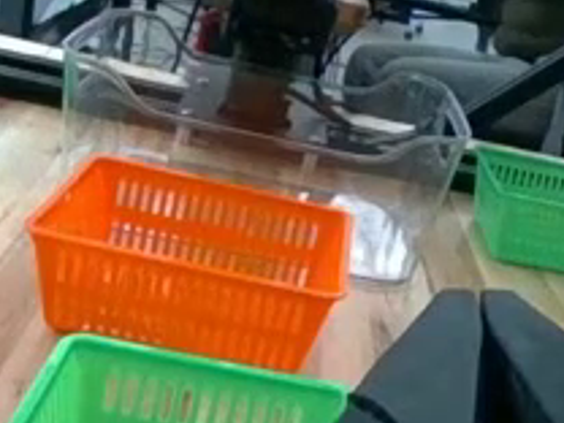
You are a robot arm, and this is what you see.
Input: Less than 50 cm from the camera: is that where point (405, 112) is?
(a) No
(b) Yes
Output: a
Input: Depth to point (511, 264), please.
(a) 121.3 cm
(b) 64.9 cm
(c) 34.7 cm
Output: b
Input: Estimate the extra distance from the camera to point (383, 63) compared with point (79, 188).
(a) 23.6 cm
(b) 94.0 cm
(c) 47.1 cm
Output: a
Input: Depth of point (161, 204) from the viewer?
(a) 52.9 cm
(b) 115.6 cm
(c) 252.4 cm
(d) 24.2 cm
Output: a
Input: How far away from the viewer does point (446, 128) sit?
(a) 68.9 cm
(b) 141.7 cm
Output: a
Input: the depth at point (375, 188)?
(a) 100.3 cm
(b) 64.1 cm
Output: b
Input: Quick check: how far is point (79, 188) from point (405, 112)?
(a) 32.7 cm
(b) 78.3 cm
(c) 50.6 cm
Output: a
